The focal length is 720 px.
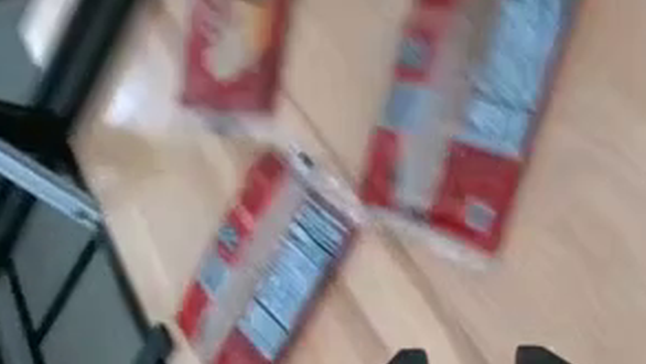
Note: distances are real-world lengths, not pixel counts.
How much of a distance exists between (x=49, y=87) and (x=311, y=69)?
354mm

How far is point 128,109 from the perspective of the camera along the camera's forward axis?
2.157 ft

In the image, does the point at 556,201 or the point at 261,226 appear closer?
the point at 556,201

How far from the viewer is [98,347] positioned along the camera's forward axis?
91.49 inches

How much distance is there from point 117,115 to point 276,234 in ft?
0.87

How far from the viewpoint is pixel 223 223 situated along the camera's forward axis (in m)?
0.51

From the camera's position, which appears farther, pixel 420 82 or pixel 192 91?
pixel 192 91

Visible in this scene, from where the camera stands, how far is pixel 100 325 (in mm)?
2330

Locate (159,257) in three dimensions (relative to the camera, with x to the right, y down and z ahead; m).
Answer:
(-0.130, 0.062, 0.593)

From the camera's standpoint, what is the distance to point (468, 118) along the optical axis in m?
0.39

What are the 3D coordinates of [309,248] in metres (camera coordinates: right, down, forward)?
(-0.007, 0.042, 0.454)

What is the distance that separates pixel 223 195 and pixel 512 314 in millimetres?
258

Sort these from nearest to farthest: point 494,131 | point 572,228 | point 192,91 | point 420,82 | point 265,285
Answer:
point 572,228 < point 494,131 < point 420,82 < point 265,285 < point 192,91

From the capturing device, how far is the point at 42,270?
2.68 m

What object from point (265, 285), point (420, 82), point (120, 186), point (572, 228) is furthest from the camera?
point (120, 186)

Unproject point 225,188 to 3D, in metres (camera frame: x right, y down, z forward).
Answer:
(-0.070, 0.006, 0.541)

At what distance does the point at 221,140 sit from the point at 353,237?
0.523ft

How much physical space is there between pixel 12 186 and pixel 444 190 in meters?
0.54

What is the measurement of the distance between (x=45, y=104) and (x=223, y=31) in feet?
0.89

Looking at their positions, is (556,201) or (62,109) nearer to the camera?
(556,201)

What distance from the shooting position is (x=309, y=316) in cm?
45.8

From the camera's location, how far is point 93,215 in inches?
26.52

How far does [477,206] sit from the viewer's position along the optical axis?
0.38 metres
